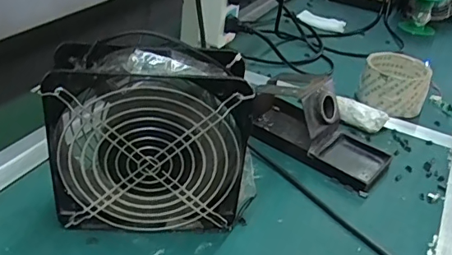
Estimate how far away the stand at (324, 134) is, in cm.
52.0
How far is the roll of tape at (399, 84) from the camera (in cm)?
62.9
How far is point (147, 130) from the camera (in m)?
0.357
